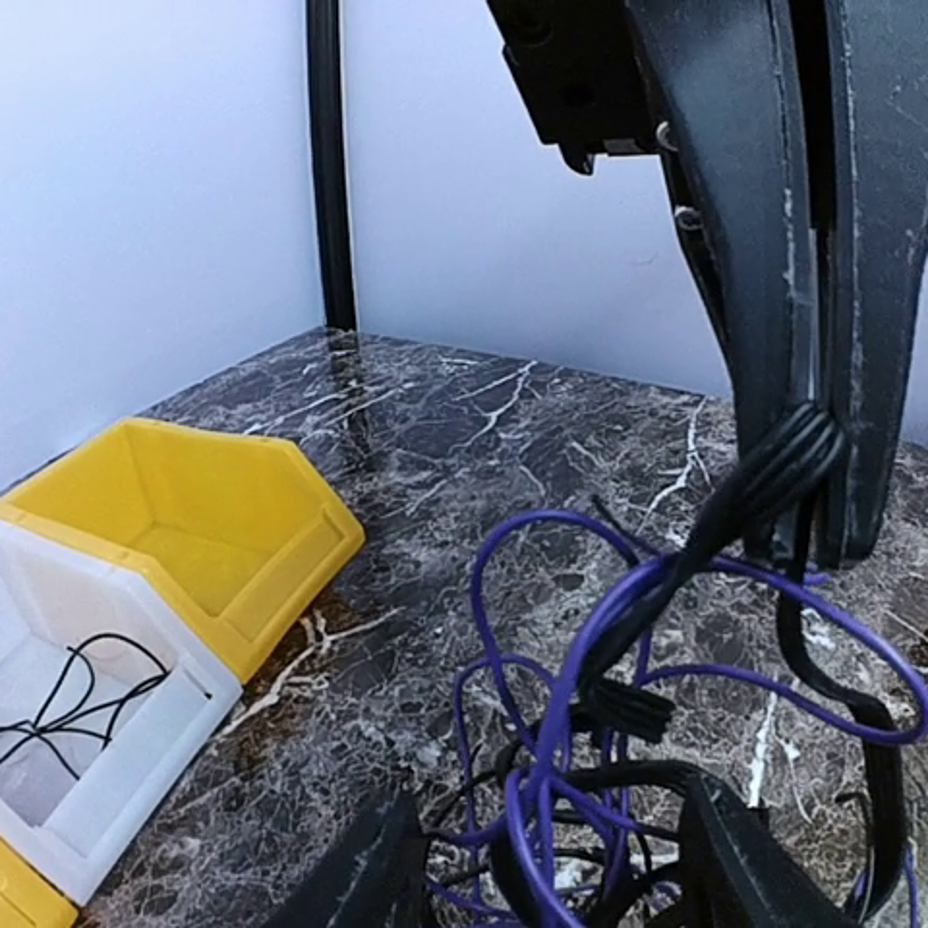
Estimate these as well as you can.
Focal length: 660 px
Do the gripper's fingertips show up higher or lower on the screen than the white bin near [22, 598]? The gripper's fingertips are lower in the picture.
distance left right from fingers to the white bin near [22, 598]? 28.2 cm to the left, roughly.
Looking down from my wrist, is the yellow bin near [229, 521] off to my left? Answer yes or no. yes
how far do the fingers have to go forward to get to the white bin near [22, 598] 16.2 cm in the pointing direction.
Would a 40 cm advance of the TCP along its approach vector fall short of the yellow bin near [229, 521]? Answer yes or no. no
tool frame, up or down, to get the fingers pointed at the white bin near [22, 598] In the gripper frame, the vertical direction toward the white bin near [22, 598] is down.
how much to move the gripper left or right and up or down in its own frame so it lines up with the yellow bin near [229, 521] The gripper should go 19.0 cm to the left and 9.3 cm down.
